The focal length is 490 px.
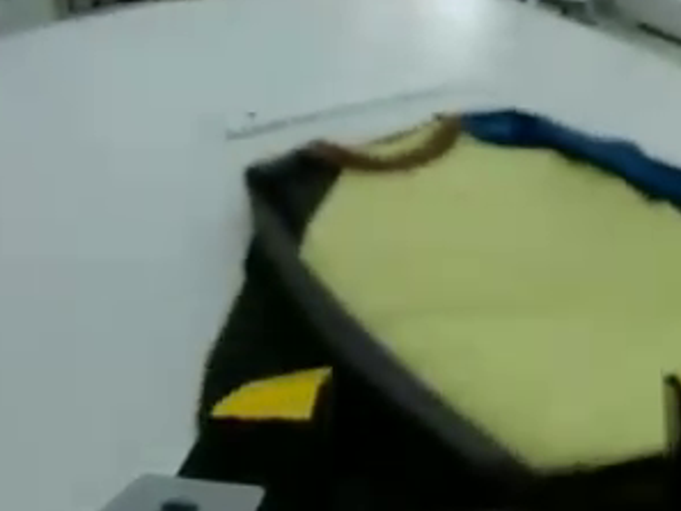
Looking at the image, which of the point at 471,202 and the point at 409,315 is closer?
the point at 409,315

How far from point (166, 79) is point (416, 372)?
1.497 ft

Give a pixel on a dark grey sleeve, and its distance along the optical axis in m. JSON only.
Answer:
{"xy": [285, 301], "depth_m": 0.243}

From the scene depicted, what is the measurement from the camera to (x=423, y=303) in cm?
26.0

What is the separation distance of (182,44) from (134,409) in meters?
0.549

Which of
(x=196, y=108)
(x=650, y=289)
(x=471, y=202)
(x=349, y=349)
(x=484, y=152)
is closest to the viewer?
(x=349, y=349)

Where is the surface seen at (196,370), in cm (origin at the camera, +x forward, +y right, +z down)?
(23.5, -7.5, 5.8)

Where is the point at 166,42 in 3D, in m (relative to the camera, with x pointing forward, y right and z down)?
(0.627, -0.271, -0.283)

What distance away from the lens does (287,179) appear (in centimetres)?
33.2

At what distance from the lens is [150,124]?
43.1 centimetres

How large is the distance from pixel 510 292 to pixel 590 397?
0.087 meters

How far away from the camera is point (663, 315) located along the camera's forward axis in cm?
22.7

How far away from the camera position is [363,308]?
260mm

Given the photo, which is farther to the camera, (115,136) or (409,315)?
(115,136)

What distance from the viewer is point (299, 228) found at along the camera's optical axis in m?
0.310

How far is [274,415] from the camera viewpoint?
0.101 m

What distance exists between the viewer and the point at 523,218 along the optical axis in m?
0.314

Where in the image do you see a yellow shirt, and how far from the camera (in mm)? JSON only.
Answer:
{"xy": [537, 301], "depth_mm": 255}

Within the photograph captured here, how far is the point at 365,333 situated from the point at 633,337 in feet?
0.454
